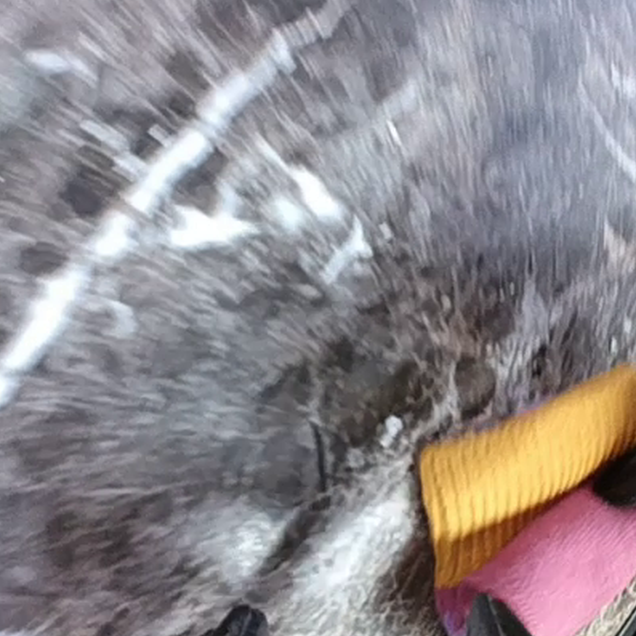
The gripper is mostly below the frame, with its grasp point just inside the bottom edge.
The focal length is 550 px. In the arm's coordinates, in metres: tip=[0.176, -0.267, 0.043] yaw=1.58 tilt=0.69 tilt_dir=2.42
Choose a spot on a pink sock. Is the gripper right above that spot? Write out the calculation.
Pink sock: pixel (585, 548)
Spot straight below the gripper: (293, 566)
Offset right in the image ≈ 0.068 m
Offset up in the image ≈ -0.002 m
Image right, in the arm's axes = (cos(yaw), sin(yaw)) = (cos(1.58), sin(1.58)) = (-0.009, 1.000)
Image up, in the arm's axes = (-sin(yaw), cos(yaw)) = (-1.000, -0.009)
Move = offset right × image right + offset up × image up = 0.068 × (-0.009, 1.000) + (-0.002) × (-1.000, -0.009) = (0.001, 0.068) m
Target = tip + move = (0.176, -0.267) + (0.001, 0.068) = (0.177, -0.199) m
Distance to move = √(0.001² + 0.068²) = 0.068 m
Lined up (within 0.02 m)? 0.068 ≥ 0.02, so no
